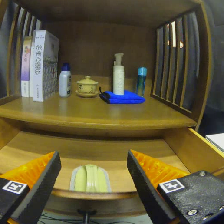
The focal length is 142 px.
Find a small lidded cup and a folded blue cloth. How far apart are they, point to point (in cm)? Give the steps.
Small lidded cup: at (87, 86), depth ≈ 49.8 cm
Folded blue cloth: at (124, 97), depth ≈ 46.2 cm
Difference across the image ≈ 13.4 cm
Depth difference = 49.8 − 46.2 = 3.6 cm
Straight-line distance = √(difference across the image² + depth difference²) = √(13.4² + 3.6²) = 13.9 cm
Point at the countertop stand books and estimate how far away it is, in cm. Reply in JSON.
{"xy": [40, 65], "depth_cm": 39.6}
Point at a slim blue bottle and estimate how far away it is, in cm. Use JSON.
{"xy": [141, 80], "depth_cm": 52.6}
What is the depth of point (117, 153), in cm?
33.4
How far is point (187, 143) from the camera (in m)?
0.280
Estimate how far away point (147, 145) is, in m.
0.372
